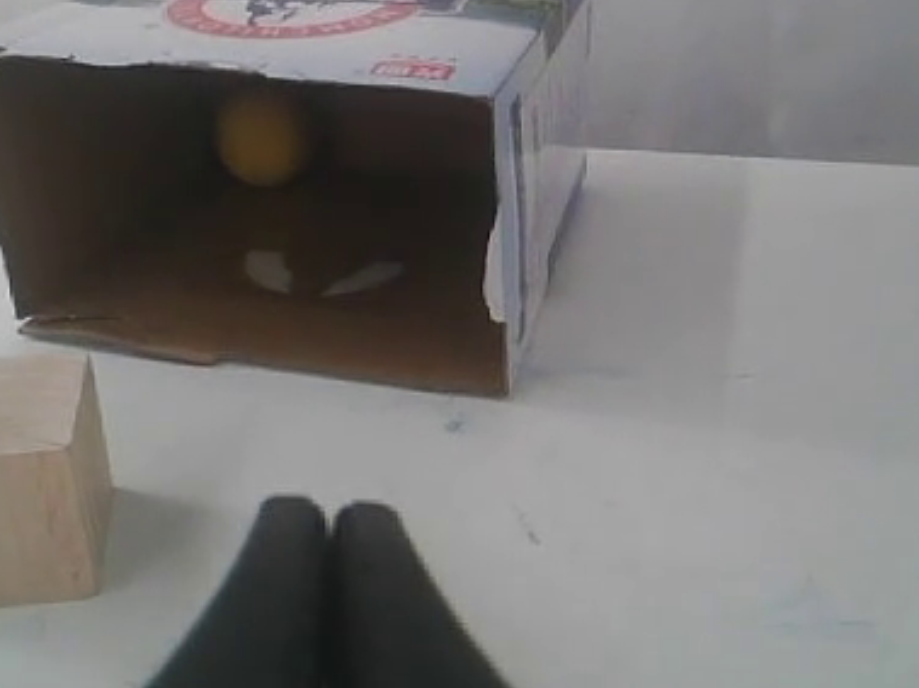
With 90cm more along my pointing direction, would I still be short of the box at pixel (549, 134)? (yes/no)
no
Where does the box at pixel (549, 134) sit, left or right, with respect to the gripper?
right
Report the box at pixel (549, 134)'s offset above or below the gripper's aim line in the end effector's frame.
down 4.9cm
